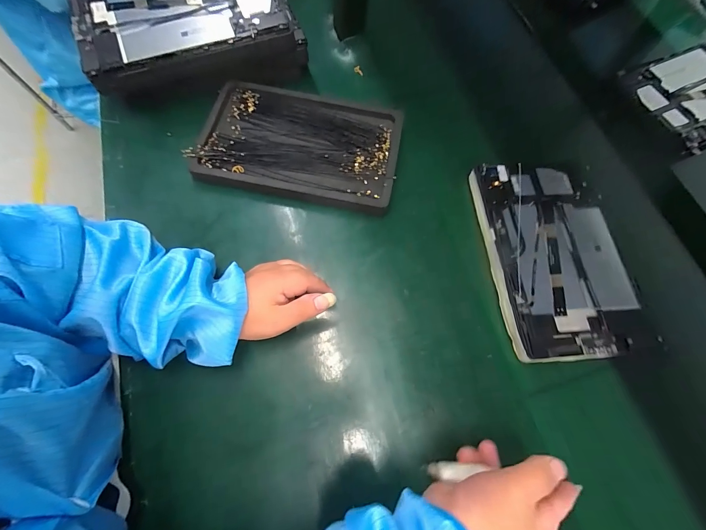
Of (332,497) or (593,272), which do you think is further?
(593,272)

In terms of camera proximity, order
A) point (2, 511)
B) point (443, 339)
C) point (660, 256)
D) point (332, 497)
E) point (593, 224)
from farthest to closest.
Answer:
point (660, 256)
point (593, 224)
point (443, 339)
point (332, 497)
point (2, 511)

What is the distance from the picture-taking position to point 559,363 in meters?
0.35

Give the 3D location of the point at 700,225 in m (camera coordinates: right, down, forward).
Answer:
(0.460, -0.053, 0.423)

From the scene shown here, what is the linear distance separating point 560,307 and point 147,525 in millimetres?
445

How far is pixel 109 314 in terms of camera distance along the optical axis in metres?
0.26

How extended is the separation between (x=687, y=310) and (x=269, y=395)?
1.752 feet

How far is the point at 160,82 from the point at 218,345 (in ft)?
1.13

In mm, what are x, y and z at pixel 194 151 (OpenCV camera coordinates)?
(-192, -138, 388)

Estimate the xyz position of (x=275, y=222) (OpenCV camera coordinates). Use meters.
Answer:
(-0.094, -0.051, 0.388)

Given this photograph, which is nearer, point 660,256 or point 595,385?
point 595,385

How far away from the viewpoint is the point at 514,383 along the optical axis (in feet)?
1.10

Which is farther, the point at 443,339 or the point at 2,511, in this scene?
the point at 443,339

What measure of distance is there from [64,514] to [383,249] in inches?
12.95

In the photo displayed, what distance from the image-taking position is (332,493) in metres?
0.29

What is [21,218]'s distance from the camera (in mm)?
238

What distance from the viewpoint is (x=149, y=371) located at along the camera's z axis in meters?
0.32

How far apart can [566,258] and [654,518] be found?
27.8 cm

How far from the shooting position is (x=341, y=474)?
11.55 inches

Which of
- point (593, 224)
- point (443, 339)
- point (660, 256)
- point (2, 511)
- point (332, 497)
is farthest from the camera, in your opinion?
point (660, 256)

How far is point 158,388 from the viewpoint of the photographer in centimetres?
32.0

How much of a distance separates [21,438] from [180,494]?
0.479ft

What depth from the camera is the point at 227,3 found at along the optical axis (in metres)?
0.40
